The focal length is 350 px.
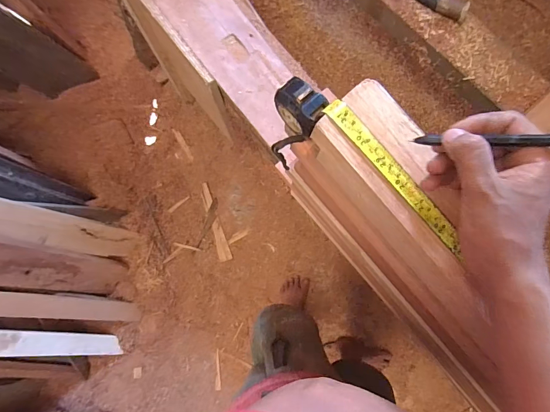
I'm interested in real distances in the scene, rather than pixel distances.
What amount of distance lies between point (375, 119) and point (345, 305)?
1125 millimetres

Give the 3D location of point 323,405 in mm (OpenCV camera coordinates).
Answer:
(36, 147, 250)

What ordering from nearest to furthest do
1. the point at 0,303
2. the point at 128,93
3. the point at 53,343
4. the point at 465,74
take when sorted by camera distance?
the point at 465,74, the point at 0,303, the point at 53,343, the point at 128,93

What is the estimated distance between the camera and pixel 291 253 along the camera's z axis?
1.335 meters

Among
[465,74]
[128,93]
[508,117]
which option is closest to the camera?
[508,117]

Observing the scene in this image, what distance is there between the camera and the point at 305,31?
1047 mm

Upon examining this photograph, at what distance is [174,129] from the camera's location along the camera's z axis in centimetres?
135.6

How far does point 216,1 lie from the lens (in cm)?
72.3

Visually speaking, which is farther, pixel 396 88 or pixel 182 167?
pixel 182 167

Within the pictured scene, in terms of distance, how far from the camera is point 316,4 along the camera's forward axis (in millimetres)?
1072

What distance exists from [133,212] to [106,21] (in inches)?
25.89

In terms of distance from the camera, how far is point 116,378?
1314 millimetres

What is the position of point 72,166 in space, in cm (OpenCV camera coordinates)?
(-63.3, -12.2, 123.9)

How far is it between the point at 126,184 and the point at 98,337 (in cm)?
52.1

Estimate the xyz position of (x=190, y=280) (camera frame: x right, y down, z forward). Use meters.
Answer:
(-0.297, 0.274, 1.323)

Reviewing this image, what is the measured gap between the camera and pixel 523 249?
0.712ft

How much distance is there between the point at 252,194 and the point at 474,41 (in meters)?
0.875

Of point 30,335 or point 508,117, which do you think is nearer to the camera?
point 508,117

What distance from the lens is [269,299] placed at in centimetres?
131.0

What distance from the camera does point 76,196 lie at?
1160mm

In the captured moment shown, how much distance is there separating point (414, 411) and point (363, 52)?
4.295ft

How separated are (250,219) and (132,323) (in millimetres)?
548

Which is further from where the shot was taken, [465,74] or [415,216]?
[465,74]
